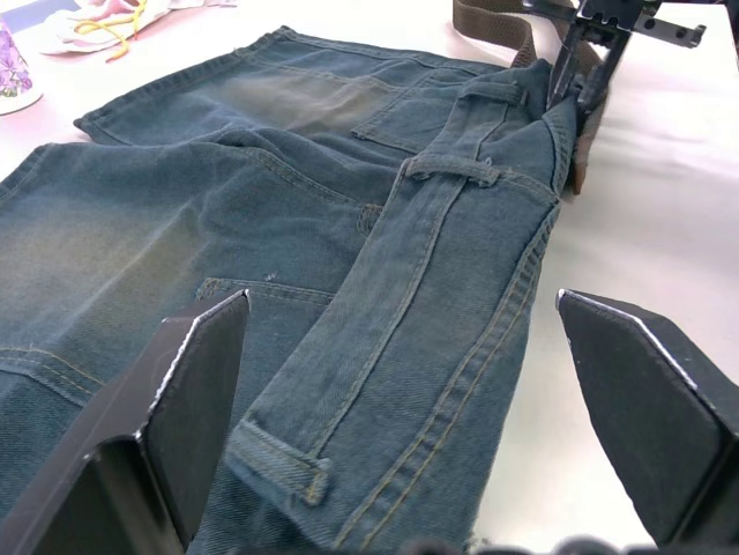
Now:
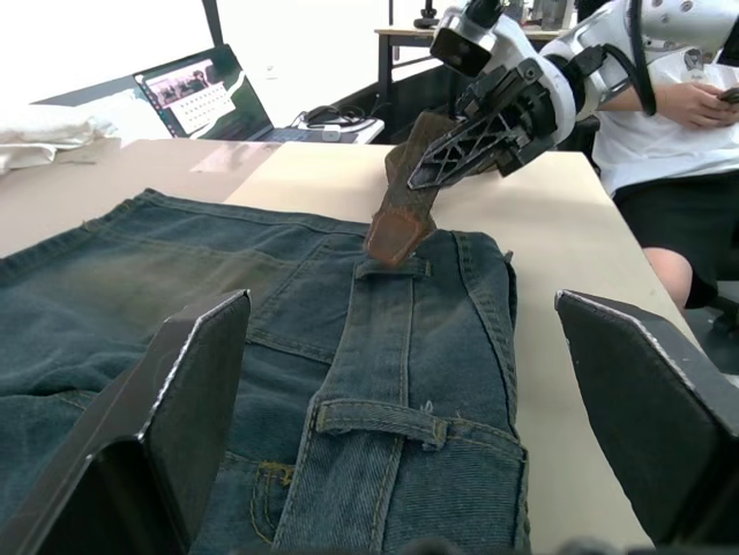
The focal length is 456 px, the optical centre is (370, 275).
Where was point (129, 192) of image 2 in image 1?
[269, 28]
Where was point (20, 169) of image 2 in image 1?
[179, 9]
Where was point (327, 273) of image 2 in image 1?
[430, 96]
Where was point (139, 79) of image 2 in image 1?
out of view
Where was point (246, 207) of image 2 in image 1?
[365, 44]
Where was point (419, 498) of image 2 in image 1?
[473, 218]
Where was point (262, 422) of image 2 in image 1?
[369, 179]
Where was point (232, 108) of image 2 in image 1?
out of view
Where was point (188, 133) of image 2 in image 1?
out of view
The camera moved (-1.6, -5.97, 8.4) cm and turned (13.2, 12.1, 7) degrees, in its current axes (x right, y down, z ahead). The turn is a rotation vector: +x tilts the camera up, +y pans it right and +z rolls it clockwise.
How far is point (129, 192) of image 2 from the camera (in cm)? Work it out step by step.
Match in image 1: (269, 28)
Lens distortion: small
With the camera's turn undone = (269, 28) rotated by (-13.2, -12.1, -7) degrees = (152, 157)
Disparity in y = 157 - 192 = -35 px
Pixels from centre = 157 - 275 = -118 px
Depth = (focal length * move down - pixels from centre * move ahead) / disparity = (456 * (-5.97) - (-118) * 8.4) / (-35) = (-2722.32 - (-991.2)) / (-35) = -1731.12 / (-35) = 49.5 cm
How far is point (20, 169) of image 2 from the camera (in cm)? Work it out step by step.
Match in image 1: (179, 9)
Lens distortion: small
With the camera's turn undone = (179, 9) rotated by (-13.2, -12.1, -7) degrees = (53, 143)
Disparity in x = 53 - 20 = 33 px
Pixels from centre = 53 - 370 = -317 px
Depth = (focal length * move right - pixels from centre * move ahead) / disparity = (456 * (-1.6) - (-317) * 8.4) / 33 = (-729.6 - (-2662.8)) / 33 = 1933.2 / 33 = 58.6 cm
